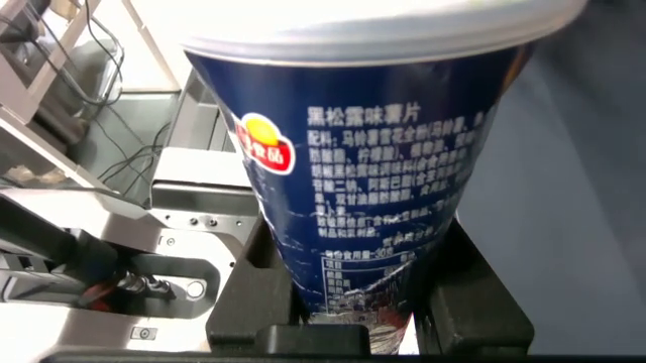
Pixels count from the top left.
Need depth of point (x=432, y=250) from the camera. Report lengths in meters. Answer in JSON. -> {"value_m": 0.073}
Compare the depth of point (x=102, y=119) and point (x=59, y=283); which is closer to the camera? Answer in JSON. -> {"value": "point (x=59, y=283)"}
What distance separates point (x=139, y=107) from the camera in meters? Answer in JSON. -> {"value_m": 1.621}
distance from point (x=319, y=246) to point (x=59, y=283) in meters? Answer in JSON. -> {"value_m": 0.344}
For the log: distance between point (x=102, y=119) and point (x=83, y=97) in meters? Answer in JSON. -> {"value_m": 0.142}
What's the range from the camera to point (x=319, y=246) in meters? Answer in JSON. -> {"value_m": 0.066}
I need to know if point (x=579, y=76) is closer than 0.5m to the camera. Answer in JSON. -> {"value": true}
